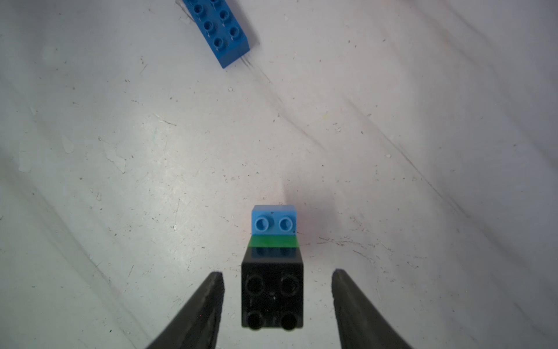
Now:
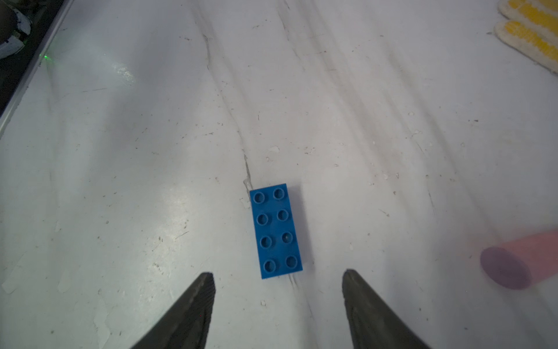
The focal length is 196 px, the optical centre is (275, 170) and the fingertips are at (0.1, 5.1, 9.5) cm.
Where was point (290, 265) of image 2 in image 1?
[234, 34]
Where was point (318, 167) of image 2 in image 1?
out of view
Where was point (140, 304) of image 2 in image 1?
[136, 132]
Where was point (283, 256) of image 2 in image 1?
[227, 31]
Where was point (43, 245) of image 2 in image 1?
[31, 129]
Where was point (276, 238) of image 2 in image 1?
[216, 21]
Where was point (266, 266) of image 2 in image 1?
[215, 43]
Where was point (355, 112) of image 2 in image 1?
out of view
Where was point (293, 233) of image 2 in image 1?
[228, 10]
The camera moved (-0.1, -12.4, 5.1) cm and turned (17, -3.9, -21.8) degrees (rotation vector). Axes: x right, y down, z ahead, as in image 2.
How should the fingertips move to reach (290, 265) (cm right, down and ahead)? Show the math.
Match in image 1: (234, 34)
Lens distortion: small, but non-square pixels can throw off triangulation
Estimated depth ≈ 14.8 cm
Right of the camera ≈ 1.2 cm
Down from the camera ≈ 6.7 cm
From the fingertips = (right, down, depth) - fingertips = (1.2, 6.7, 14.8) - (0.1, 5.1, 9.5) = (1.1, 1.6, 5.3) cm
Between the fingers? no
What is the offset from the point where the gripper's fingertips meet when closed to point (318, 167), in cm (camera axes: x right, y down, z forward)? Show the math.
Match in image 1: out of view, so can't triangulate
Estimated depth ≈ 18.7 cm
Right of the camera = (x - centre x) · depth / focal length = (318 - 275) · 18.7 / 196 = 4.1 cm
Down from the camera = (y - centre y) · depth / focal length = (167 - 170) · 18.7 / 196 = -0.3 cm
From the fingertips = (right, down, depth) - fingertips = (4.1, -0.3, 18.7) - (0.1, 5.1, 9.5) = (4.0, -5.4, 9.2) cm
Between the fingers? no
